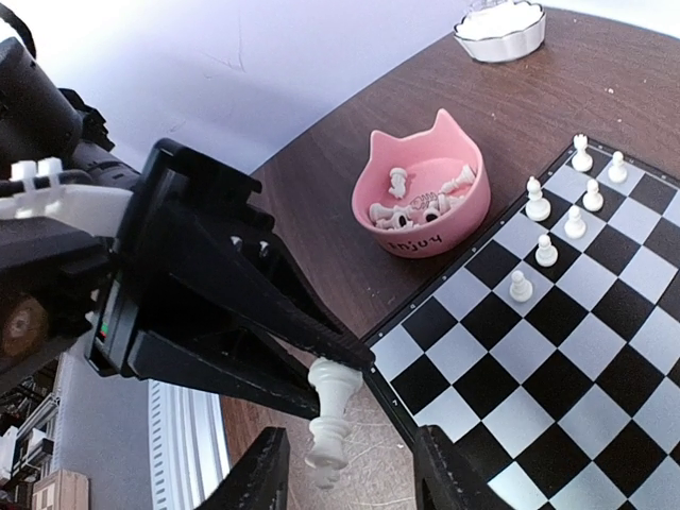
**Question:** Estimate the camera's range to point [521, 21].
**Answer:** about 0.402m

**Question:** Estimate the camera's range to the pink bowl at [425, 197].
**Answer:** about 0.332m

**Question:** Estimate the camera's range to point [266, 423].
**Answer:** about 0.286m

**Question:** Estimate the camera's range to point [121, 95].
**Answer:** about 0.504m

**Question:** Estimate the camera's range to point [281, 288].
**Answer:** about 0.148m

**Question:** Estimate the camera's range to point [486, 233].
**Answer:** about 0.264m

